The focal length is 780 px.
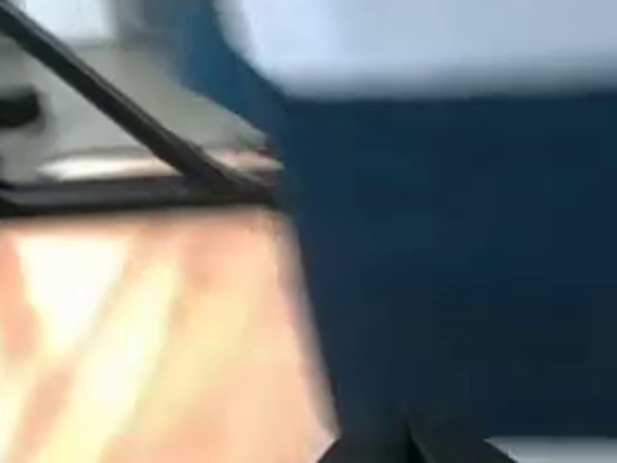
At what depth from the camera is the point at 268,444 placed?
15.09 inches

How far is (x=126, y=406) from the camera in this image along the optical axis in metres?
0.423

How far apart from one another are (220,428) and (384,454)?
331 mm

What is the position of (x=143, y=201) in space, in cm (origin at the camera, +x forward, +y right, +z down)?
(69.4, -14.5, -2.5)

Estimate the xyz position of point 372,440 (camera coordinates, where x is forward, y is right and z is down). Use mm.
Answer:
(87, 7, 24)

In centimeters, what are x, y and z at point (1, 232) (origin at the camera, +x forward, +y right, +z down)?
(68.3, -26.7, 0.2)

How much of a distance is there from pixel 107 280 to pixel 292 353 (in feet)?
0.601

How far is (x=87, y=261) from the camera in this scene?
2.001 ft

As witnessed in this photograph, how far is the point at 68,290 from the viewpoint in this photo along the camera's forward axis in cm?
56.3

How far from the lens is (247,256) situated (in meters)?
0.588

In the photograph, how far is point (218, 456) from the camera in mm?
377

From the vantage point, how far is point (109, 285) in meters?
0.565

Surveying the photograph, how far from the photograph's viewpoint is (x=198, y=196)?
690 millimetres

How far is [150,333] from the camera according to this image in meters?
0.496
